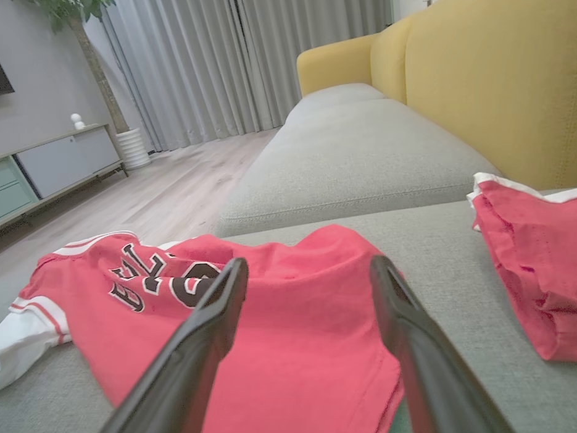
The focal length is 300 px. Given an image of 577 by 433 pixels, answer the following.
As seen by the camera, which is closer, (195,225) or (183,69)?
(195,225)

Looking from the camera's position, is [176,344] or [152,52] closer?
[176,344]

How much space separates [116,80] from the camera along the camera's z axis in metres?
3.522

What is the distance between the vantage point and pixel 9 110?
2.298m

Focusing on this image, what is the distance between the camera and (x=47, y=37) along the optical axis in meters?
2.724

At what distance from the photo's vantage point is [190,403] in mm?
62

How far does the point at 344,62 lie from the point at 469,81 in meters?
2.005

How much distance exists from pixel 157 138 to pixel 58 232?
2240 millimetres

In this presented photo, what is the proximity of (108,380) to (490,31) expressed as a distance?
0.779 m

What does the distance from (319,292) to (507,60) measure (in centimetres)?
57.2

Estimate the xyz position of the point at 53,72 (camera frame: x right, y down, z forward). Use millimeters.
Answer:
(-2008, -1230, 2739)

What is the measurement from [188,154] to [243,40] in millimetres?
1311

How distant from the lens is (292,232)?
0.388 metres

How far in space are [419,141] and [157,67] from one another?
3.661 m

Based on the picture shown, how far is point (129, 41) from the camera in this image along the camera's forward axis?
3.458 metres

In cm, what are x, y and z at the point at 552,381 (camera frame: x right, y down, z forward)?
(14.0, 8.7, 14.3)

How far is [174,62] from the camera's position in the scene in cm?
349.8

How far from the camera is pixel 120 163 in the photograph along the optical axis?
2.860 metres

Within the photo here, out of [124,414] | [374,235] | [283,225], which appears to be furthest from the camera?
[283,225]

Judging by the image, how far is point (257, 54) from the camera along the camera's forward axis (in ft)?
11.019

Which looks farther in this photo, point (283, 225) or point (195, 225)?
point (195, 225)

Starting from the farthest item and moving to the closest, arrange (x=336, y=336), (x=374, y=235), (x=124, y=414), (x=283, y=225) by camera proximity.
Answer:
(x=283, y=225)
(x=374, y=235)
(x=336, y=336)
(x=124, y=414)

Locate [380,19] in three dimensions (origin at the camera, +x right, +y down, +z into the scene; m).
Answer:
(0.907, -1.936, 3.076)
